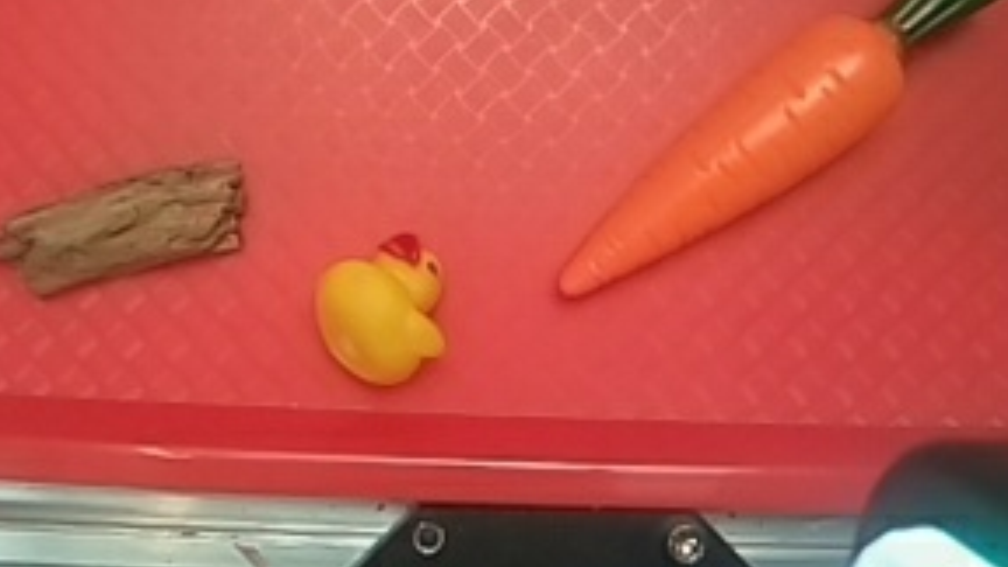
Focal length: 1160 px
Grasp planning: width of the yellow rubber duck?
About 1.2 inches
